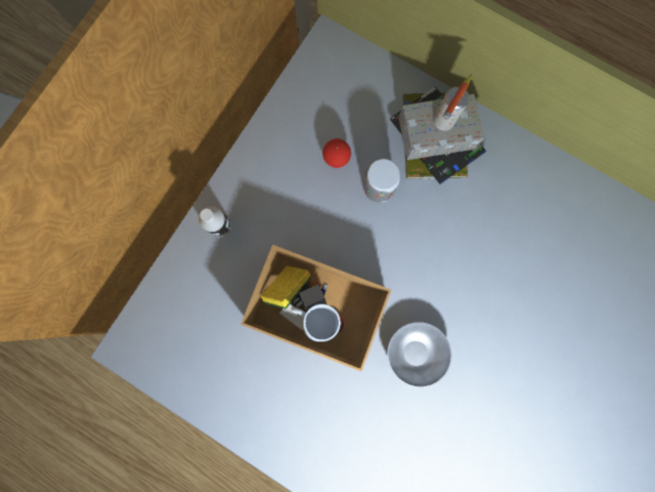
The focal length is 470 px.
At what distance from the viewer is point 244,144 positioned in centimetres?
128.4

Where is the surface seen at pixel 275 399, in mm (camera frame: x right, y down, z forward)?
(-130, 385, 1186)

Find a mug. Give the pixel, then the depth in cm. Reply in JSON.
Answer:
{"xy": [319, 322], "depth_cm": 112.4}

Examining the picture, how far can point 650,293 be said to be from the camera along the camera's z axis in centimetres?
121.5

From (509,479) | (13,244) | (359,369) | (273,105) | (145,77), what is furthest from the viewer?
(273,105)

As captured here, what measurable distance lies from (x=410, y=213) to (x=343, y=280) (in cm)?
25.2

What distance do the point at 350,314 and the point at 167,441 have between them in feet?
3.94

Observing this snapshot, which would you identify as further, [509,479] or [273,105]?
[273,105]

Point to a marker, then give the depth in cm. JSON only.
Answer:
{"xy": [456, 98], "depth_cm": 103.3}

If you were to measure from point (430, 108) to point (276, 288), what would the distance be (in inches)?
23.32

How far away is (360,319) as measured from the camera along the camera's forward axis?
1.21 meters

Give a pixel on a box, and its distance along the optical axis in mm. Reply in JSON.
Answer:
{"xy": [434, 138], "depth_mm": 1176}

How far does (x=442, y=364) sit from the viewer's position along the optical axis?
1.17 m

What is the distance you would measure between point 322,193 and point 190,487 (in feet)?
4.61

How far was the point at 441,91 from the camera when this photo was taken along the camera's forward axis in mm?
1300

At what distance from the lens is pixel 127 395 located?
1.97 metres

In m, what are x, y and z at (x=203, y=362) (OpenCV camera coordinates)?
(-0.317, 0.296, 1.201)

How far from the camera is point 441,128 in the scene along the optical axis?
3.824ft

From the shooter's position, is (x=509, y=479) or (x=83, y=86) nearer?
(x=83, y=86)

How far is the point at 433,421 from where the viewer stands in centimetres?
117.5
